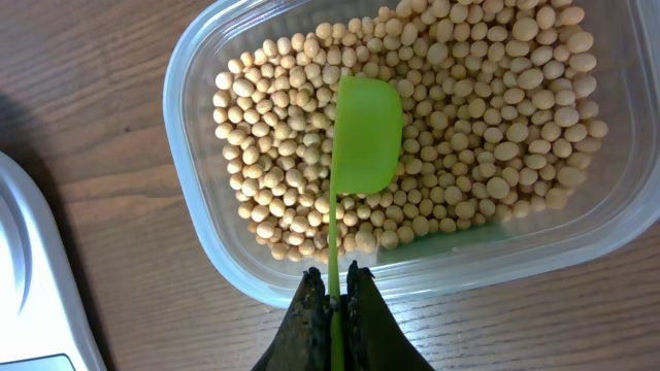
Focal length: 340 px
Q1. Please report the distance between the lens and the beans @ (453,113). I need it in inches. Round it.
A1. 5 inches

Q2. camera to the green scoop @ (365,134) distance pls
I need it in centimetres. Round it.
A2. 12 centimetres

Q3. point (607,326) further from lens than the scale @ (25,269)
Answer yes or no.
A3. no

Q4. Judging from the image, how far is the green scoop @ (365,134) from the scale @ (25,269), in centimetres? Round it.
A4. 23 centimetres

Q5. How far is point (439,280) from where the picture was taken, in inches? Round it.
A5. 4 inches

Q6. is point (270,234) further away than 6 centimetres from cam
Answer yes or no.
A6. yes

